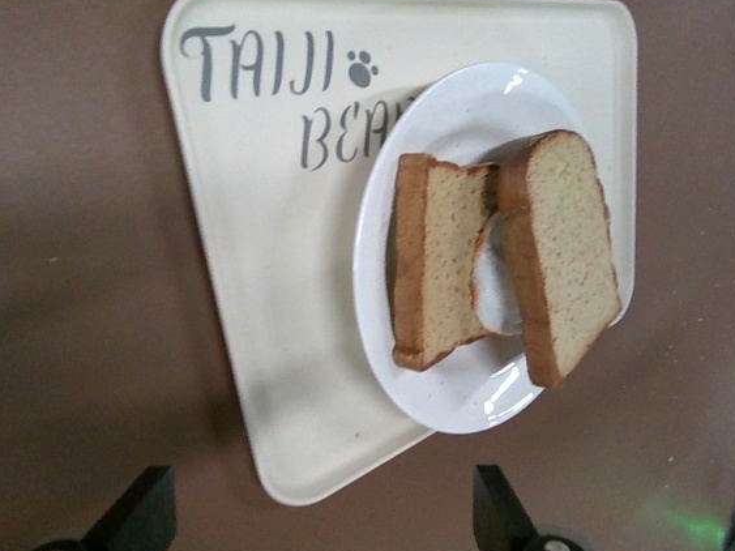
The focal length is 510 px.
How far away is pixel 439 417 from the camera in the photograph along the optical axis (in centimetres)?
30.3

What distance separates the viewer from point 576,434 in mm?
461

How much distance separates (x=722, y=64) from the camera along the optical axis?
0.530 metres

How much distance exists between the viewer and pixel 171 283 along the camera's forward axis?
0.752ft

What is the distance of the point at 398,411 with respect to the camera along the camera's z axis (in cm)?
32.1

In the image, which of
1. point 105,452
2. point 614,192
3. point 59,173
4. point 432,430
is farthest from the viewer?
point 614,192

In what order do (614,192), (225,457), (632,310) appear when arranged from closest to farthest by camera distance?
(225,457) → (614,192) → (632,310)

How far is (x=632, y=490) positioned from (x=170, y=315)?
54.0 cm

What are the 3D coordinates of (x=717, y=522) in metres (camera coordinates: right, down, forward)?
(0.510, 0.361, 0.735)

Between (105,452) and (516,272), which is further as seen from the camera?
(516,272)

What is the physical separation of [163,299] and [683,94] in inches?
20.03

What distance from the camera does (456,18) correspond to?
1.002ft

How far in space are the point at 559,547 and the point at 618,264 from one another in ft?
1.323

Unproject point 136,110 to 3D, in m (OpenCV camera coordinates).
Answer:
(-0.098, -0.070, 0.212)

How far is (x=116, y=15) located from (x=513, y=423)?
0.369 meters

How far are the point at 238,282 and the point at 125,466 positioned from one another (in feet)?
0.324

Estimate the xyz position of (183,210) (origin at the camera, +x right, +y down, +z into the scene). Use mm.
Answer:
(-84, -29, 229)

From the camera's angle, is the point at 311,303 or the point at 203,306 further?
the point at 311,303

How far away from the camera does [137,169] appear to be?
0.215m

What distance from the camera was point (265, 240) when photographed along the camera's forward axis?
0.253m

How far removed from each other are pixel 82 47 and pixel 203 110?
51 mm

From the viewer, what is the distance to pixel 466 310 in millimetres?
303

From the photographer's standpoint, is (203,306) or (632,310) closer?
(203,306)
